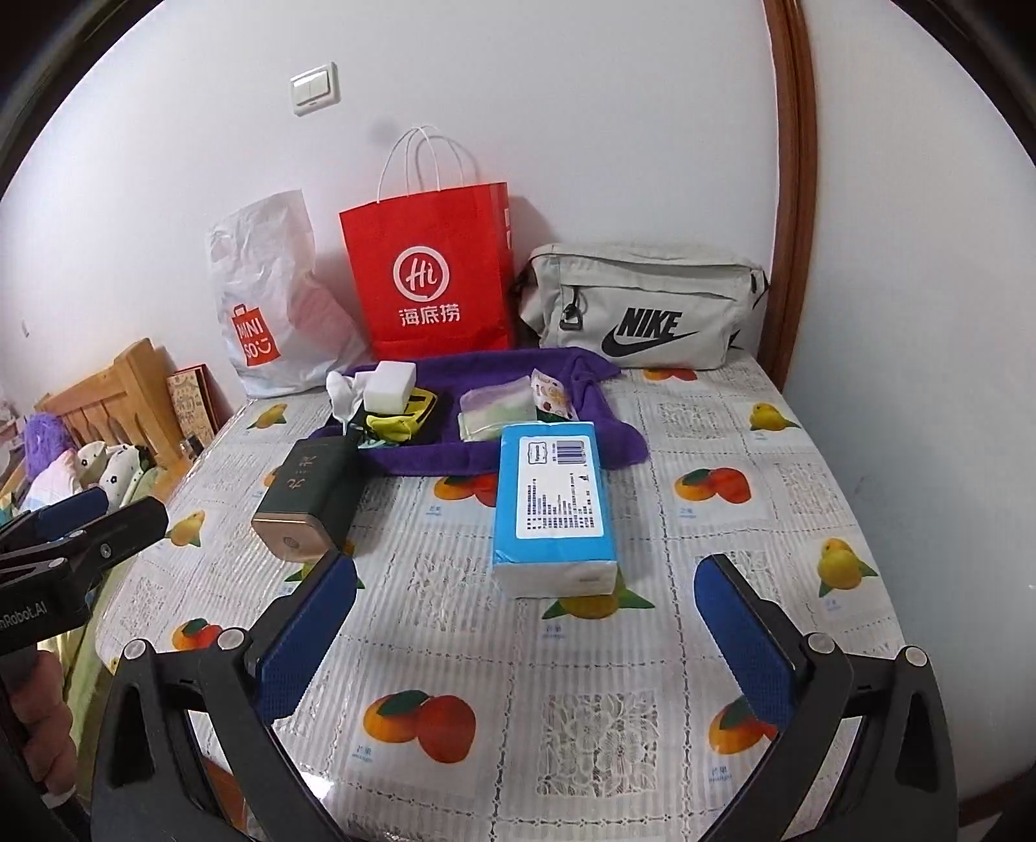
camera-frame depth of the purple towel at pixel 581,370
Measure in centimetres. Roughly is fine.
52 centimetres
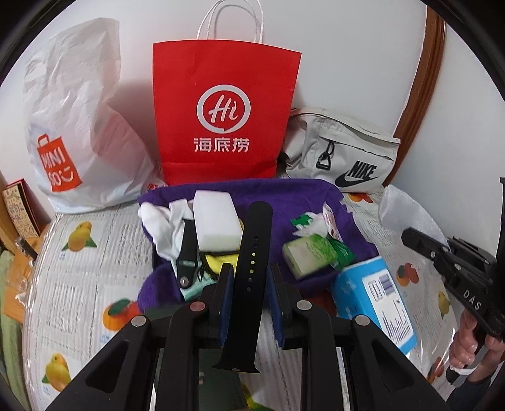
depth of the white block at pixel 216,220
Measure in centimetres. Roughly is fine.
23 centimetres
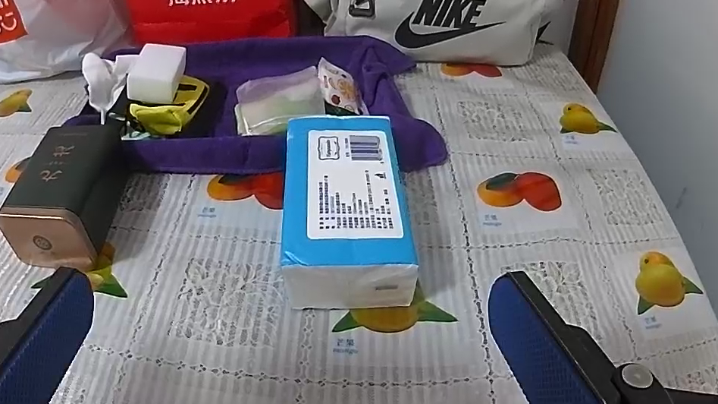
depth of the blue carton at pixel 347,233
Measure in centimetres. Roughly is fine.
30 centimetres
